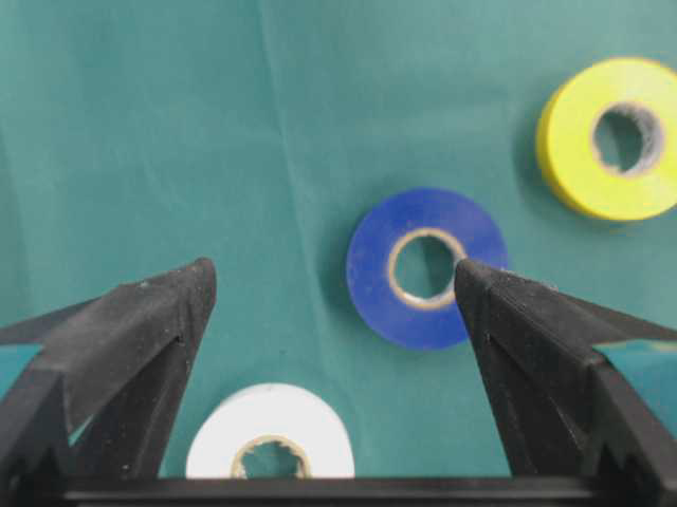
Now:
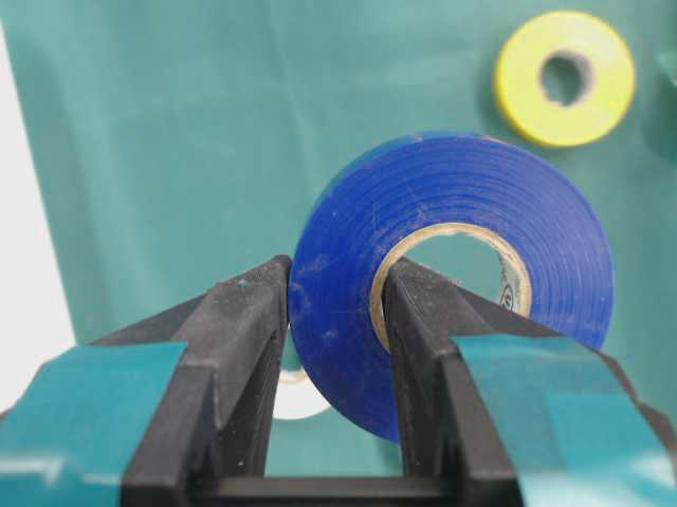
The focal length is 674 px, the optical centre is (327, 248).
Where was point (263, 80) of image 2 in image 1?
[253, 129]
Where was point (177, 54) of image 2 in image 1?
[148, 94]
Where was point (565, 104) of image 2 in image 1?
[623, 169]
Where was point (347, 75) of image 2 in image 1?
[356, 126]
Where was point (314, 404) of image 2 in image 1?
out of view
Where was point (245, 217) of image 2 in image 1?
[225, 296]
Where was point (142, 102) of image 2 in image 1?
[102, 151]
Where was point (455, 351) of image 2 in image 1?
on the gripper
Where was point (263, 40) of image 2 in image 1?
[255, 80]
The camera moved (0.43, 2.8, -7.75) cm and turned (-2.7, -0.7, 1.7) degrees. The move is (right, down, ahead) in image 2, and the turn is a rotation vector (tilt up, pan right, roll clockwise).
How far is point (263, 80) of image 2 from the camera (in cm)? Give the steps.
Match in image 1: (253, 129)
Lens distortion: small
With the camera's turn undone = (253, 129) rotated by (2.7, 0.7, -1.7) degrees = (257, 98)
Parallax in y = 98 - 80 = 18 px
Pixels from centre = 98 - 248 = -150 px
Depth = (focal length * move down - pixels from centre * move ahead) / parallax = (674 * 2.8 - (-150) * (-7.75)) / 18 = (1887.2 - 1162.5) / 18 = 724.7 / 18 = 40.3 cm
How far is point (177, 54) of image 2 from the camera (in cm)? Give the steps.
Match in image 1: (148, 94)
Lens distortion: small
With the camera's turn undone = (148, 94) rotated by (2.7, 0.7, -1.7) degrees = (150, 66)
Parallax in x = 150 - 177 = -27 px
Pixels from centre = 150 - 327 = -177 px
Depth = (focal length * move right - pixels from centre * move ahead) / parallax = (674 * 0.43 - (-177) * (-7.75)) / (-27) = (289.82 - 1371.75) / (-27) = -1081.93 / (-27) = 40.1 cm
